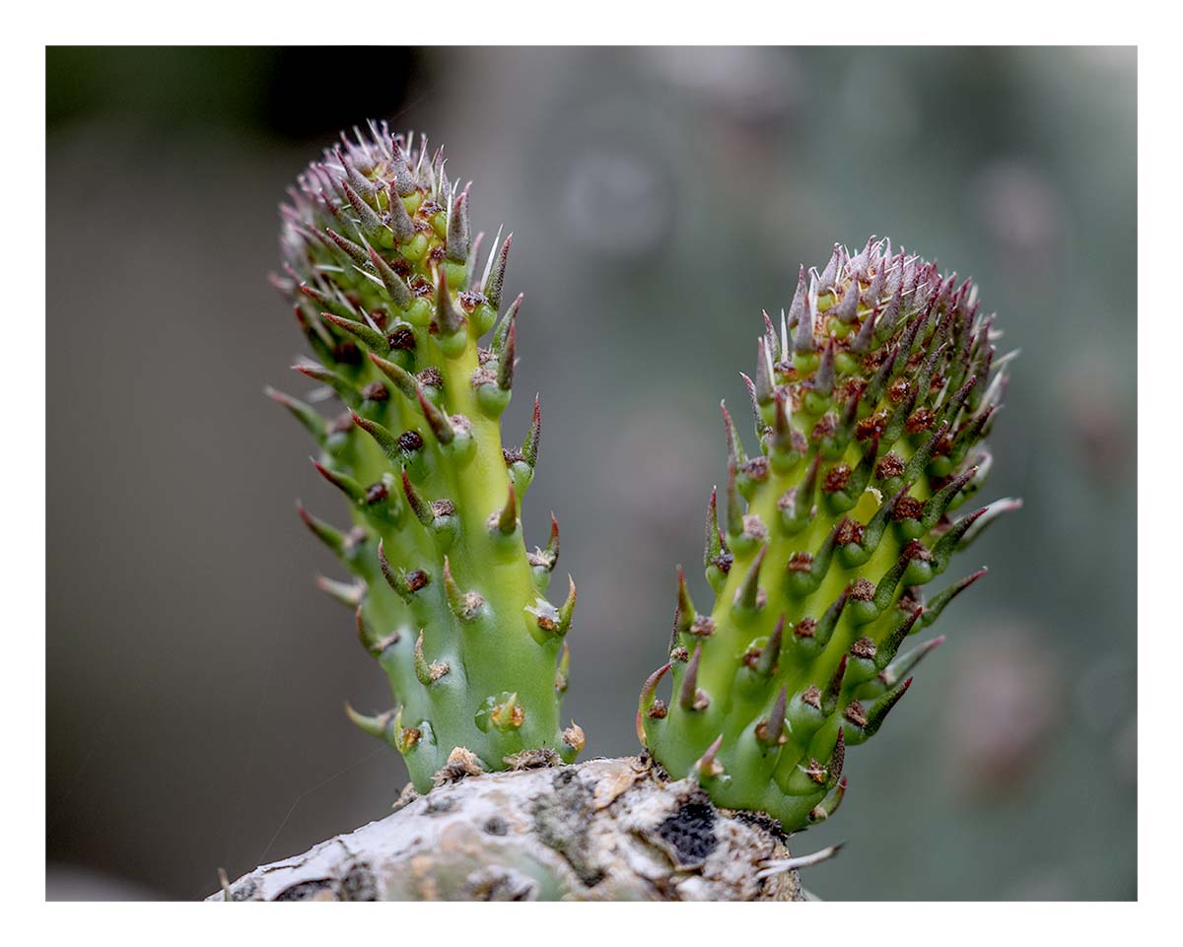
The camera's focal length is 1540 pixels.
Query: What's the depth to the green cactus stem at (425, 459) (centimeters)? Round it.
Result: 12 centimeters
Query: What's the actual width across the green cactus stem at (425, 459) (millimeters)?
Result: 19 millimeters
